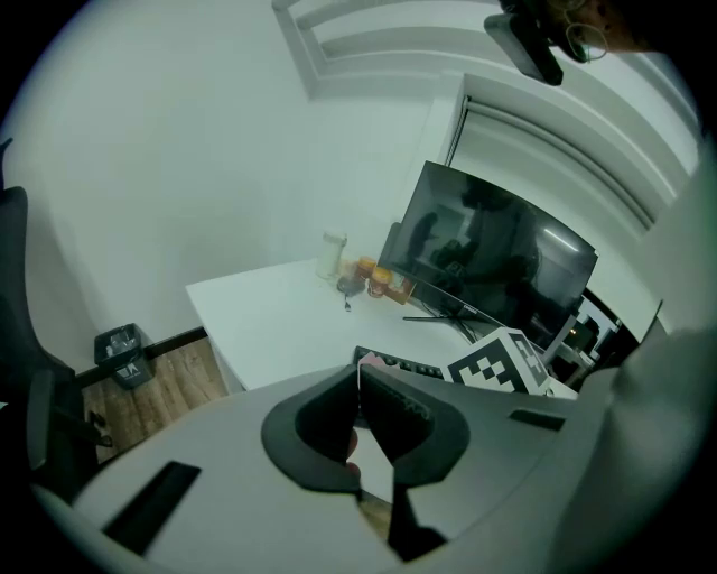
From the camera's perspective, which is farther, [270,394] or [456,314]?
[456,314]

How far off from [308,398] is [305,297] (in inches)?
16.03

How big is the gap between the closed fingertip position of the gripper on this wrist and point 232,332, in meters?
0.298

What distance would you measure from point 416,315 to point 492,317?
241 mm

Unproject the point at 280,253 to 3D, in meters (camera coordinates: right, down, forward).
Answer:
(-0.510, -0.200, 1.061)

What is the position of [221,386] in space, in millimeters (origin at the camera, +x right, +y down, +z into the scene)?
(-800, 604, 744)

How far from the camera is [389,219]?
2.312 ft

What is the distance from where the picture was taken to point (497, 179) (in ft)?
1.937

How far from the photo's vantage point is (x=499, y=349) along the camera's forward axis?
0.106 meters

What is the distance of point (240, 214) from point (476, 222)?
1132mm

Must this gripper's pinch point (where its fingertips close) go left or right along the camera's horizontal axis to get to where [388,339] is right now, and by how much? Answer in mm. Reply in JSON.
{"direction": "right", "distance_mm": 69}

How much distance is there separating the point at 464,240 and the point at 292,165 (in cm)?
100.0

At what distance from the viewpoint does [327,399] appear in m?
0.071

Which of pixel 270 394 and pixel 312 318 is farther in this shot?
pixel 312 318

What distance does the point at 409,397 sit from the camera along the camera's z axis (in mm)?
63

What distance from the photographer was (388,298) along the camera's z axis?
1.964 feet

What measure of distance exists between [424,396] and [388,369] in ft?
0.112

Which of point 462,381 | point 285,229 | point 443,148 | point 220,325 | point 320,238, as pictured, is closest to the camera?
point 462,381

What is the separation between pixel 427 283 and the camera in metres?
0.503

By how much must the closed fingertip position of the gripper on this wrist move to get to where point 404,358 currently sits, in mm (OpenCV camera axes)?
(102, 118, 252)

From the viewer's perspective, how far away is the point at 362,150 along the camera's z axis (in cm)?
67.5

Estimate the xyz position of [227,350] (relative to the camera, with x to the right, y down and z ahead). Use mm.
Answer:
(-223, 115, 239)

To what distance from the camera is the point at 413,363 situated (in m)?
0.298

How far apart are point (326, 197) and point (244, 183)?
19.00 inches

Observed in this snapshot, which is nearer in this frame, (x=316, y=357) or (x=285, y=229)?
(x=316, y=357)

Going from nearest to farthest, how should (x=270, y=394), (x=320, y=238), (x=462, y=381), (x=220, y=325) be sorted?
(x=270, y=394), (x=462, y=381), (x=220, y=325), (x=320, y=238)

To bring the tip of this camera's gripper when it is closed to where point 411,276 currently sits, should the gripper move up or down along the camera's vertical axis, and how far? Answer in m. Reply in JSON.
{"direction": "up", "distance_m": 0.078}
